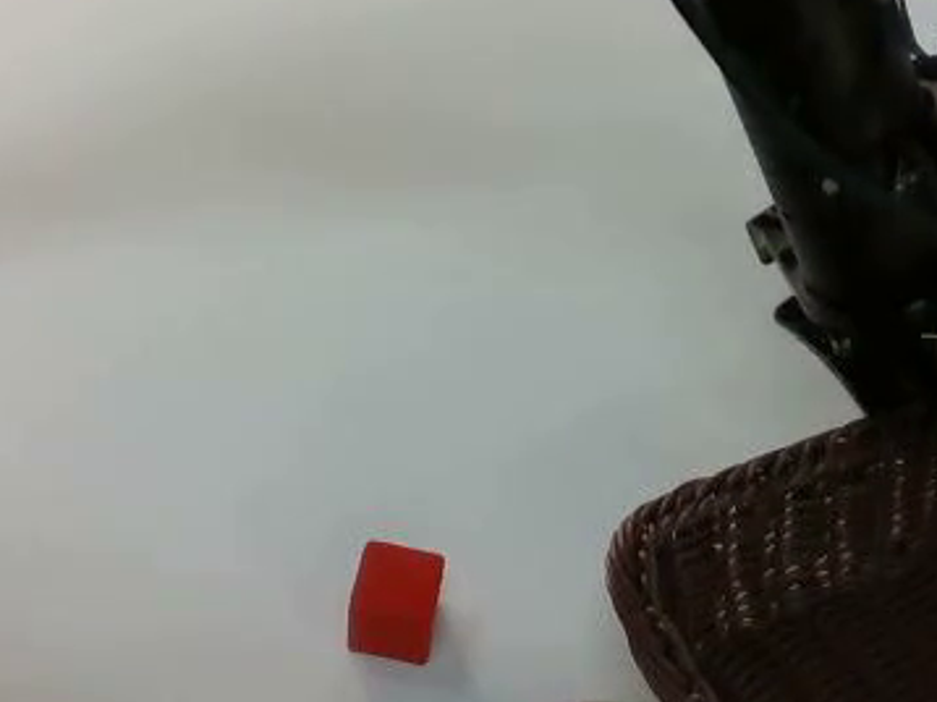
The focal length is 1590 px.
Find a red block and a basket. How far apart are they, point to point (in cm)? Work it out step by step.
Red block: at (399, 580), depth ≈ 56.8 cm
Basket: at (880, 658), depth ≈ 60.0 cm
Difference in the image plane ≈ 18.1 cm
Depth difference = 60.0 − 56.8 = 3.2 cm
Straight-line distance = √(difference in the image plane² + depth difference²) = √(18.1² + 3.2²) = 18.4 cm
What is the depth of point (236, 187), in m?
0.728
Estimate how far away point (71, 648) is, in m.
0.563
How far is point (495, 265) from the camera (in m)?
0.722
